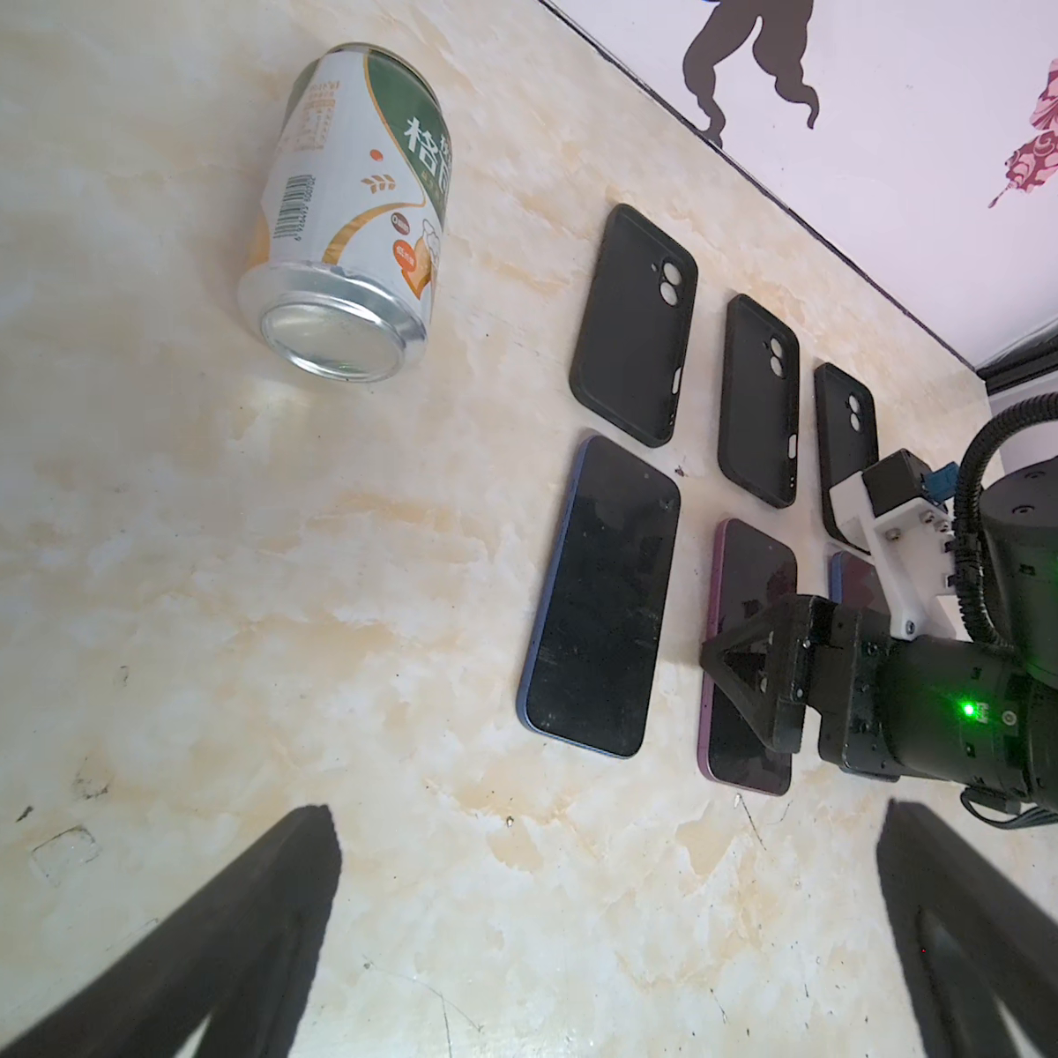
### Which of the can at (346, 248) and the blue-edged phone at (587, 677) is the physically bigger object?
The blue-edged phone.

